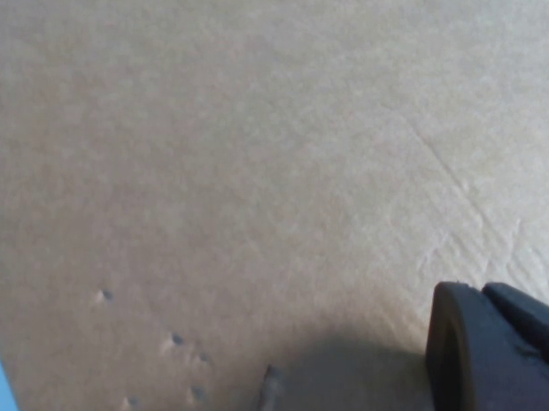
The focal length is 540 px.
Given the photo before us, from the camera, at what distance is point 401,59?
177mm

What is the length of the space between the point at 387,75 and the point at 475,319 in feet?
0.323

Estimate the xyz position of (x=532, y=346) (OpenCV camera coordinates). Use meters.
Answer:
(0.043, 0.024, 0.091)

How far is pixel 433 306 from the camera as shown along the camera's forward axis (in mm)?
116

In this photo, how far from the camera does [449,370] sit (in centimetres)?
10.2

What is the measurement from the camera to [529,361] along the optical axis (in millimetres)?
86

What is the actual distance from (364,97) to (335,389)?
0.089 m

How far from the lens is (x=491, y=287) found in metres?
0.115

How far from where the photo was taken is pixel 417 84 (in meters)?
0.174

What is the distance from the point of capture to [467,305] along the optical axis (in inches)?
4.11

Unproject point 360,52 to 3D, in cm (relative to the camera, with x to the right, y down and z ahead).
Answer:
(2.8, -4.9, 17.5)

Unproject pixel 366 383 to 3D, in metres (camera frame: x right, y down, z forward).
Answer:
(0.021, 0.040, 0.122)

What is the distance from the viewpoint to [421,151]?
6.29 inches

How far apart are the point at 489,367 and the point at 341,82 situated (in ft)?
0.344

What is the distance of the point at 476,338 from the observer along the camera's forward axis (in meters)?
0.092
